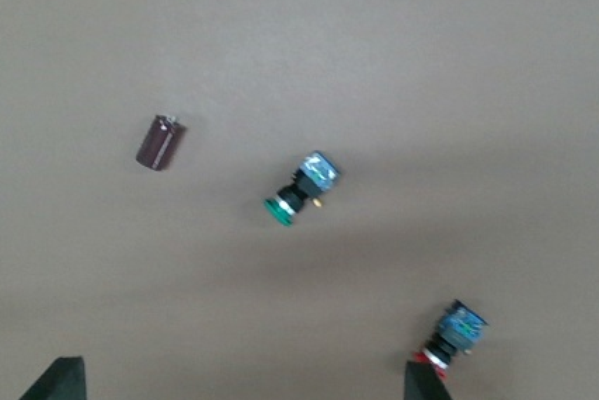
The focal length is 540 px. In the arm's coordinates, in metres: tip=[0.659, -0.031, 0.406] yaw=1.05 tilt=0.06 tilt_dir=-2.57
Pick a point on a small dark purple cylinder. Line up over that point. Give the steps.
Small dark purple cylinder: pixel (164, 134)
Going straight down, the gripper lands at: (291, 200)
Offset right in the image: about -0.126 m
Offset up in the image: about 0.067 m
Image right, in the arm's axes = (cos(yaw), sin(yaw)) = (cos(1.05), sin(1.05)) = (0.498, 0.867)
Image up, in the arm's axes = (-sin(yaw), cos(yaw)) = (-0.867, 0.498)
Move = offset right * image right + offset up * image up = -0.126 * (0.498, 0.867) + 0.067 * (-0.867, 0.498) = (-0.121, -0.076) m
Goal = tip + move = (0.659, -0.031) + (-0.121, -0.076) = (0.538, -0.107) m
Length of the move = sqrt((-0.121)^2 + (-0.076)^2) = 0.143 m
Lined up already (within 0.02 m)? 0.143 >= 0.02, so no
